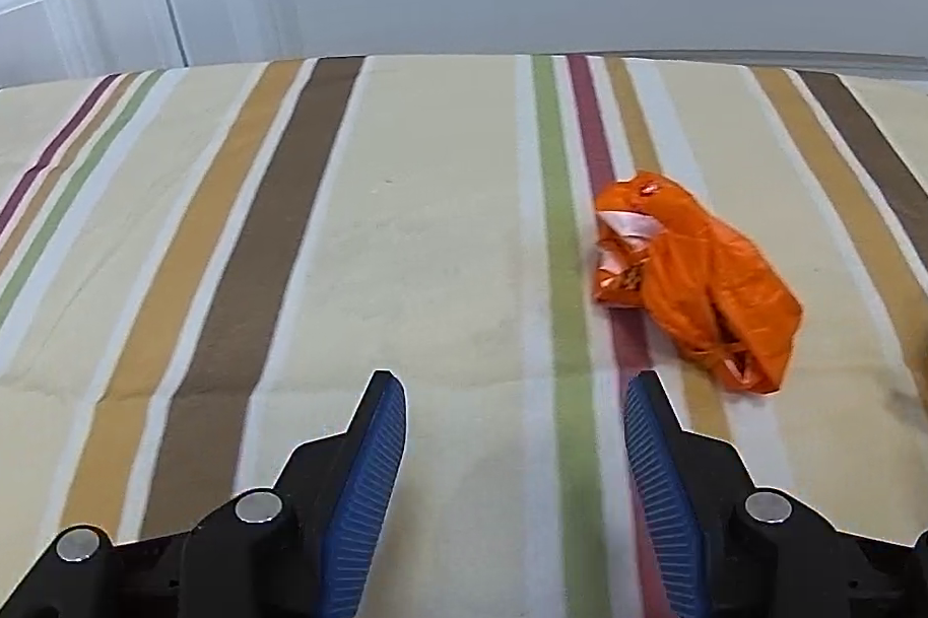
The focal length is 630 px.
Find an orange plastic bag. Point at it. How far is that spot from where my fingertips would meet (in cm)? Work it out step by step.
Where the fingertips would meet: pixel (516, 397), depth: about 13.1 cm
Orange plastic bag: pixel (669, 259), depth: about 17.9 cm
Forward = object depth - fingertip depth = 17.9 - 13.1 = 4.8 cm
Right of the fingertips: about 4.4 cm
Down from the fingertips: about -2.8 cm
Total distance = sqrt(forward^2 + right^2 + down^2) = sqrt(4.8^2 + 4.4^2 + (-2.8)^2) = 7.1 cm
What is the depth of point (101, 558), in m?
0.061
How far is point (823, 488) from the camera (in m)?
0.161
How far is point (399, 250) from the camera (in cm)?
23.5
